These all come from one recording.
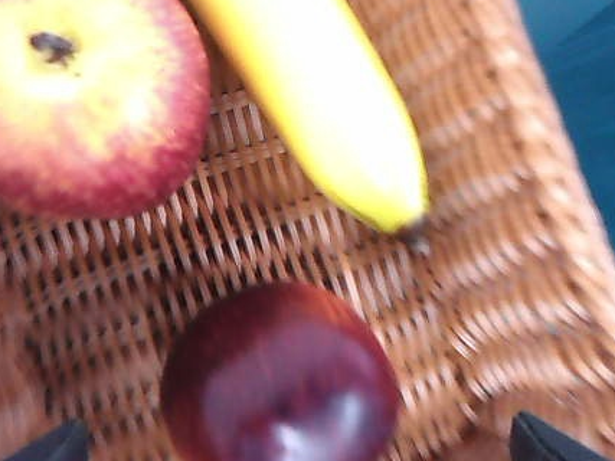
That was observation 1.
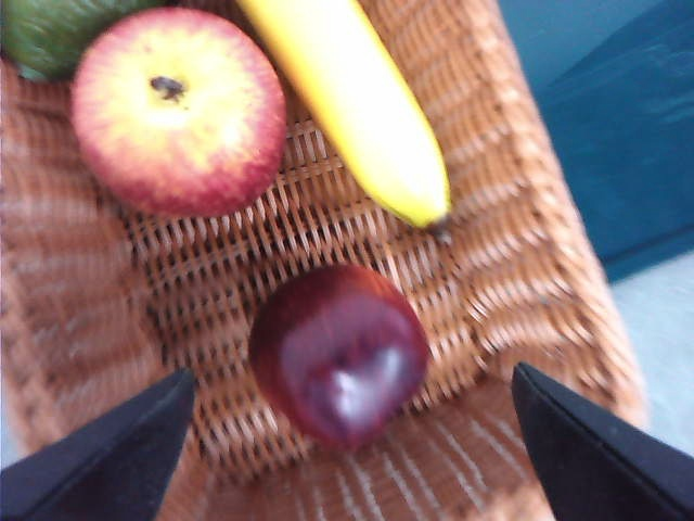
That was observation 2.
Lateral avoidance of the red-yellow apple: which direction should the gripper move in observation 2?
Right
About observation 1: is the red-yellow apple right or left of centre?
Left
